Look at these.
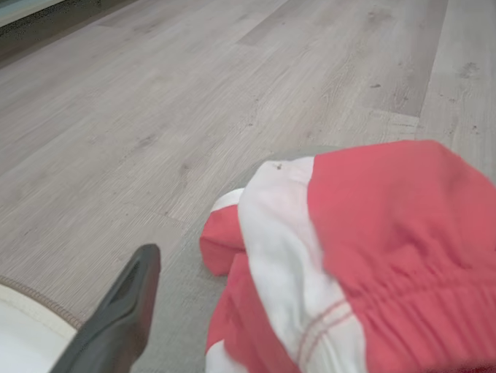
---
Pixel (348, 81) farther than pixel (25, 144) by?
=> 0.21 m, approximately.
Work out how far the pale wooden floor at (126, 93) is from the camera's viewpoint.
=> Looks like 1.20 m.
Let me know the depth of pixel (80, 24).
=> Roughly 1.73 m from the viewpoint.
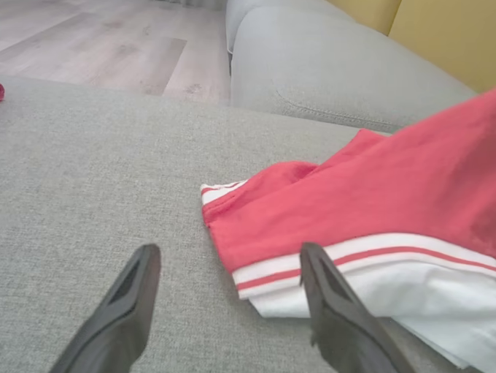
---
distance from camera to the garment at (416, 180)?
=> 0.21 m from the camera.
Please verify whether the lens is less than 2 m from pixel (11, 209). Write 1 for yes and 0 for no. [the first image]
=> 1
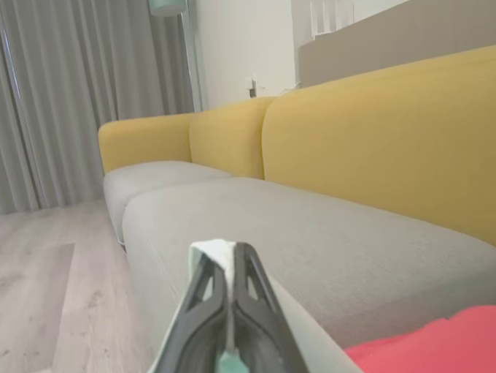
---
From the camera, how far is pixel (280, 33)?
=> 1.87 m, roughly.
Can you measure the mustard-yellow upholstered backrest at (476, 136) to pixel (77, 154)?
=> About 3.22 m, straight-line.
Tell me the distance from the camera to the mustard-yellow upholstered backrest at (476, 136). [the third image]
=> Its depth is about 0.67 m.
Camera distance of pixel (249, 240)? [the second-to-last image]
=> Roughly 0.19 m from the viewpoint.
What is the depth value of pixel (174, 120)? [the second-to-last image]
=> About 0.34 m from the camera.
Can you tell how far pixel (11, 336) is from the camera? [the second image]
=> 0.14 m, roughly.
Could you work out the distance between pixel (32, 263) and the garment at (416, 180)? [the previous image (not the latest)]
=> Approximately 0.22 m.
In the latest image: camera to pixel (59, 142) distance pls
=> Depth: 3.14 m.
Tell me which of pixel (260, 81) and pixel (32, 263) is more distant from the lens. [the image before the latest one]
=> Pixel (260, 81) is further.
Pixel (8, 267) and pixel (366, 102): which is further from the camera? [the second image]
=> Pixel (366, 102) is farther.
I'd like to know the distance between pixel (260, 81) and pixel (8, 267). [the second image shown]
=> Just about 0.64 m.
